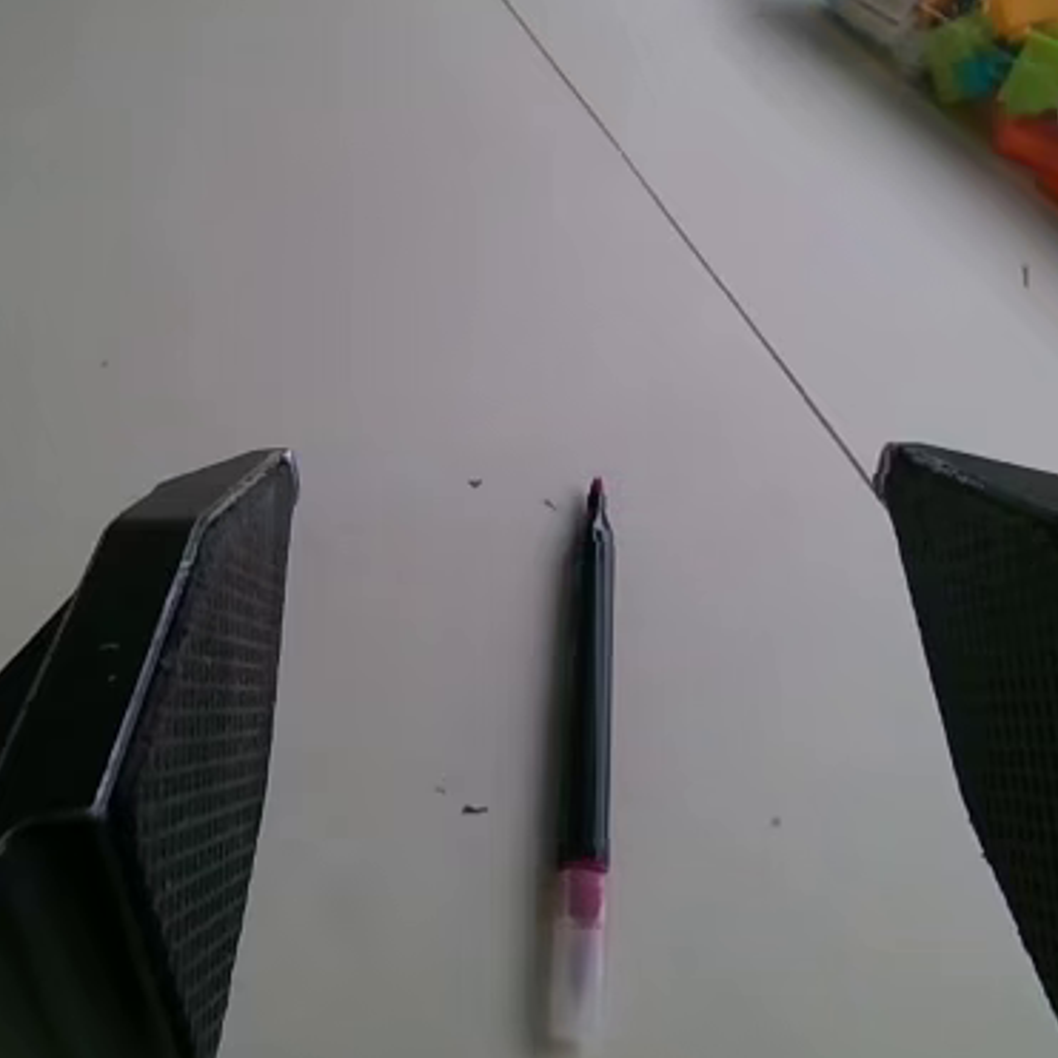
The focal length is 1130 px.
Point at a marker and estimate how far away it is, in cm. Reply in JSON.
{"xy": [583, 856], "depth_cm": 22.1}
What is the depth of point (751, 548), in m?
0.30
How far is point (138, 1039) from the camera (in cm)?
6.7
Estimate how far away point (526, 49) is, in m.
0.41
